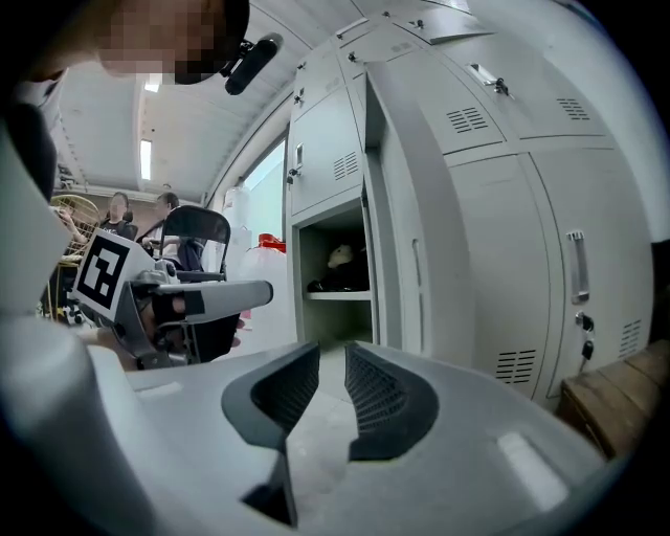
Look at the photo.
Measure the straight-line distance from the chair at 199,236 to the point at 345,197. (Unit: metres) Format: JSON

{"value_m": 1.037}

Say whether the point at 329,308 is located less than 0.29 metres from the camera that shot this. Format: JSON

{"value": false}

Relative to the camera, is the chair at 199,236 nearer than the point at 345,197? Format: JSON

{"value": false}

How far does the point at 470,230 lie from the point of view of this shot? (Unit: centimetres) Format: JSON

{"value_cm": 19.9}

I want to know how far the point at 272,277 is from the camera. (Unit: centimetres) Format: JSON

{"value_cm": 51.6}

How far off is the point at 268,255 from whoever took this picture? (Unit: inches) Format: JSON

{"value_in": 21.0}

